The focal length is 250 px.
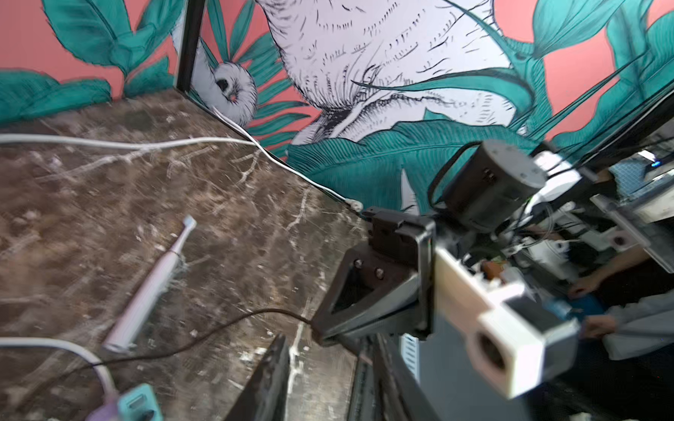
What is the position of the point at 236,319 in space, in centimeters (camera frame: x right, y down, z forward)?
(-15.9, 16.0, 40.3)

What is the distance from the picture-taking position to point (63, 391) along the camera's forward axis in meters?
0.268

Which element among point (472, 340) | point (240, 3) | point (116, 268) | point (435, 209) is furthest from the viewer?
point (240, 3)

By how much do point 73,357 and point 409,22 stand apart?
776 millimetres

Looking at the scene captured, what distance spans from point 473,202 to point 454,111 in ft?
1.706

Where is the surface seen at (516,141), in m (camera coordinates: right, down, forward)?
(0.444, -0.161, 0.639)

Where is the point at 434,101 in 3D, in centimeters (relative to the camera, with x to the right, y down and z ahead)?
(24.1, -25.6, 63.5)

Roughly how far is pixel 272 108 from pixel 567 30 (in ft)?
2.288

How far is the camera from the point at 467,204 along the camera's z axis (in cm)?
20.8

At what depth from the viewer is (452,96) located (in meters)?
0.619

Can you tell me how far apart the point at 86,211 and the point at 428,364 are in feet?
2.183

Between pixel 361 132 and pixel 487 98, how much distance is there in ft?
1.019

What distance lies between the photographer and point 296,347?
42.5 cm

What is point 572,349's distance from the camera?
12.9 cm

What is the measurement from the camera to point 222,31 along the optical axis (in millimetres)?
679

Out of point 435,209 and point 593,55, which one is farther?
point 593,55

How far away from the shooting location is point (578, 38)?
51.3 centimetres

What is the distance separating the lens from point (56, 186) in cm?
38.9

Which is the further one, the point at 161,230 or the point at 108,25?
the point at 108,25

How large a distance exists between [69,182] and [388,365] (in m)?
0.563

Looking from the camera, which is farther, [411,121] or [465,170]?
[411,121]

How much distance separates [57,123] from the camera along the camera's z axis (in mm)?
456

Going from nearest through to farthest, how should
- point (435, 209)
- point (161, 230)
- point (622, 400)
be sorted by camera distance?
point (435, 209) → point (161, 230) → point (622, 400)
